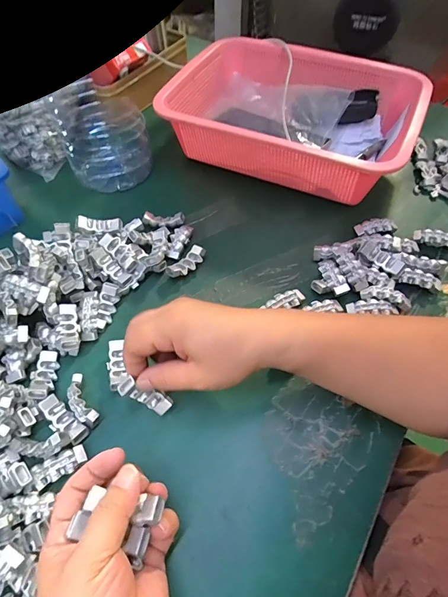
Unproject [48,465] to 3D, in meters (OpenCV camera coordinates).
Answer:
(-0.134, 0.127, 0.282)

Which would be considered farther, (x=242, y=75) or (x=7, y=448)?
(x=242, y=75)

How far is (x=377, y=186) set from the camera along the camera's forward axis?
47.4cm

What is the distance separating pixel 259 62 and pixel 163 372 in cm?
48.7

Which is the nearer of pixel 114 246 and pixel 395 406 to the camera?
pixel 395 406

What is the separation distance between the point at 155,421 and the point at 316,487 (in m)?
0.137

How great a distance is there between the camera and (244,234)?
1.410 feet

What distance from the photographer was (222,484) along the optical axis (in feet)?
0.924

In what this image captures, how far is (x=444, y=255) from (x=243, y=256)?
22.3cm

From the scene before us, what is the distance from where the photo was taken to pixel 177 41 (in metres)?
0.582

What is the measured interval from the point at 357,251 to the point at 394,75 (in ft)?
0.877

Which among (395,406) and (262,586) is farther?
(395,406)

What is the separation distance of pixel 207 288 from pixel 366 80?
0.376 meters

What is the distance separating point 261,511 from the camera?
0.897 ft

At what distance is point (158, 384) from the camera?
0.278 metres

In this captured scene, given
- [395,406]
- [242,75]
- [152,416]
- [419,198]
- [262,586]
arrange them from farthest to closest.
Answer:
[242,75], [419,198], [152,416], [395,406], [262,586]

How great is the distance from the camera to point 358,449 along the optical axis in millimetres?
297

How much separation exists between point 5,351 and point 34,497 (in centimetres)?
13.1

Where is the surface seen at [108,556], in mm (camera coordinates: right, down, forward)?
(-61, 137, 195)

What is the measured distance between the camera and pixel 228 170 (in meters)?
0.492

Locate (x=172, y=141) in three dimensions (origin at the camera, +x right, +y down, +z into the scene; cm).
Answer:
(-7.1, -21.6, 51.0)

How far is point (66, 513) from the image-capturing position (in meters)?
0.230

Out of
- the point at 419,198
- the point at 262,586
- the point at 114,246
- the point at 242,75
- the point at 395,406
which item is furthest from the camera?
the point at 242,75
